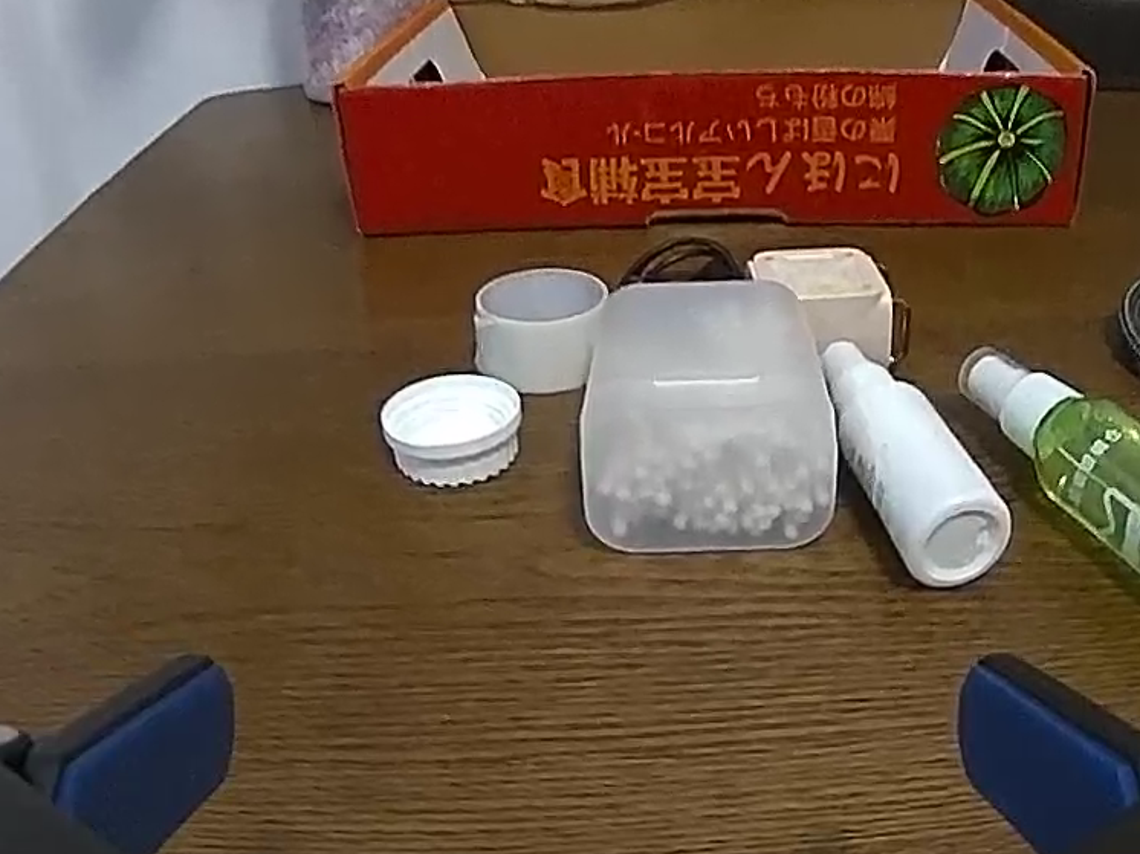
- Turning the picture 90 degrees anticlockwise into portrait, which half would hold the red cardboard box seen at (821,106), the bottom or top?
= top
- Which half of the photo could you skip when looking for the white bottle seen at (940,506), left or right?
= left
